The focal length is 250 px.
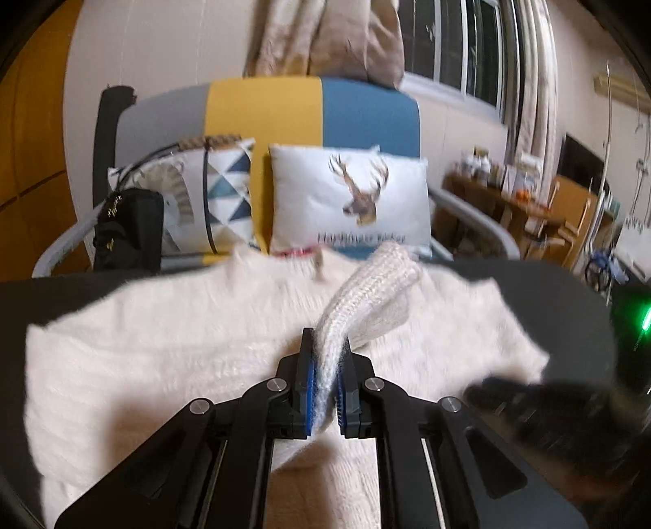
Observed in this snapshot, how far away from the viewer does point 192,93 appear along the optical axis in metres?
0.587

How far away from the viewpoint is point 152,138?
0.591 meters

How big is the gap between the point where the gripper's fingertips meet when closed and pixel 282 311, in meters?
0.098

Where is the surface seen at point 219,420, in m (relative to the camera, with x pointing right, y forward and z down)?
(-0.032, 0.064, 0.047)

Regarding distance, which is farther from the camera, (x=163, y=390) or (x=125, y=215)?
(x=125, y=215)

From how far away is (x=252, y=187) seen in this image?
68.9 centimetres

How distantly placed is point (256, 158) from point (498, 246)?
720mm

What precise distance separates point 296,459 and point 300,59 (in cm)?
103.8

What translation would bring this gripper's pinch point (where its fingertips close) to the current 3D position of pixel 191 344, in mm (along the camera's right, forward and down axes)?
(-106, 49, 26)

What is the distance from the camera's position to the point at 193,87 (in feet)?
1.917

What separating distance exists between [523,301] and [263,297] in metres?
0.354

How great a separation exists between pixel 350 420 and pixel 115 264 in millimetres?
662

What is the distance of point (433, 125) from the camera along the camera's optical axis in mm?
978

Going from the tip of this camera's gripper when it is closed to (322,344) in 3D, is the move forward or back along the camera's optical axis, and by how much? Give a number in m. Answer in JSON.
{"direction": "back", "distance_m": 0.029}

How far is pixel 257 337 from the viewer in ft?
0.643

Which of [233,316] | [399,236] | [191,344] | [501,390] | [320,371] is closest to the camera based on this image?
[320,371]

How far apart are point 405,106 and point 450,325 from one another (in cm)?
85.5

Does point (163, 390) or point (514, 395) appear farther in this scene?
point (163, 390)

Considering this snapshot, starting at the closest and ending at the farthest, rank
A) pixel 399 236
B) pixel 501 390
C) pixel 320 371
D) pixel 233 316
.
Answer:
pixel 320 371
pixel 501 390
pixel 233 316
pixel 399 236

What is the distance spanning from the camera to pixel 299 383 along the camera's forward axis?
79 mm

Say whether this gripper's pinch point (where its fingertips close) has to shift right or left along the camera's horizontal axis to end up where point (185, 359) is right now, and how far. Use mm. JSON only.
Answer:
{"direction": "left", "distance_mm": 106}

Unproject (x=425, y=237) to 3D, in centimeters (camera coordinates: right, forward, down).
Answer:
(34.5, 76.8, -11.1)

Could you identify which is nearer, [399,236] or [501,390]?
[501,390]

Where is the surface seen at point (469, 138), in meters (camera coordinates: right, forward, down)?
(0.797, 1.026, -0.708)

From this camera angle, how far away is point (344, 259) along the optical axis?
0.291m

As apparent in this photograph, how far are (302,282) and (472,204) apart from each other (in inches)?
47.87

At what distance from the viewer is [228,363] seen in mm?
171
